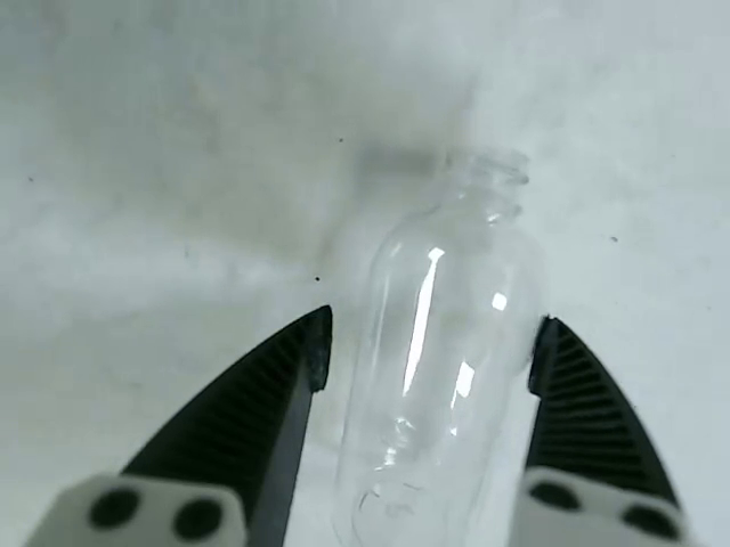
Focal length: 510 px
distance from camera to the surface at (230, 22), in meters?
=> around 0.116 meters
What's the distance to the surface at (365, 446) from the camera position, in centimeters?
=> around 16.1 centimeters
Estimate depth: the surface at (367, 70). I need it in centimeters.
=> around 12.4 centimeters
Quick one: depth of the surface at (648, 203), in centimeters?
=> around 14.9 centimeters
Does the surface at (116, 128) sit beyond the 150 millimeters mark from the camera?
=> no
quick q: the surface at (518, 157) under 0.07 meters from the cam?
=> no
